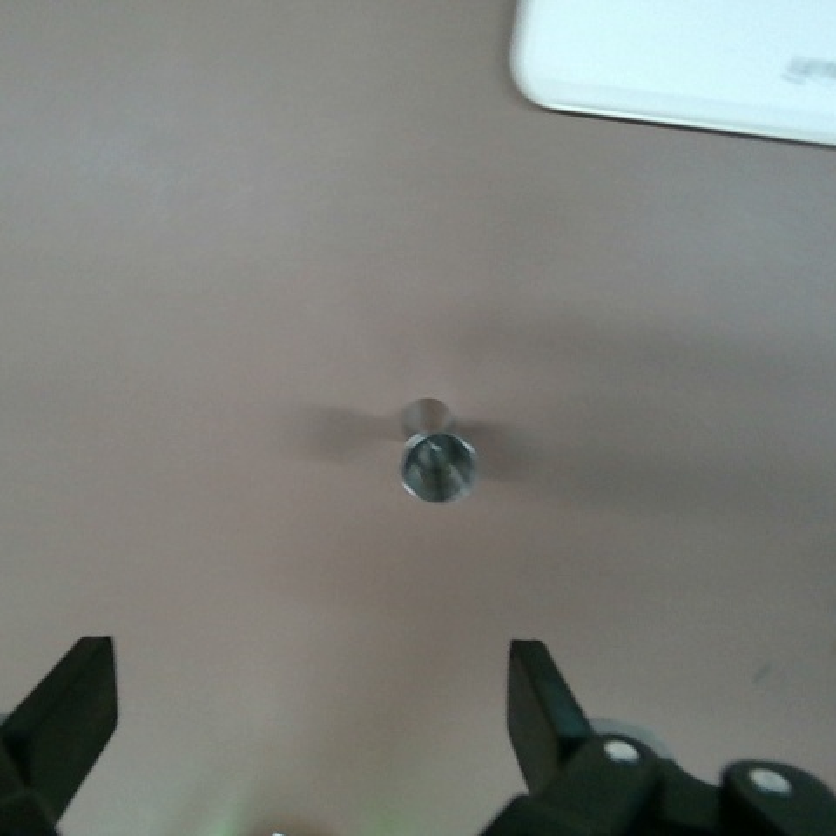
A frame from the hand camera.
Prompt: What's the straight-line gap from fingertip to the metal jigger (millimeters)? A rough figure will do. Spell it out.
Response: two hundred seventy-four millimetres

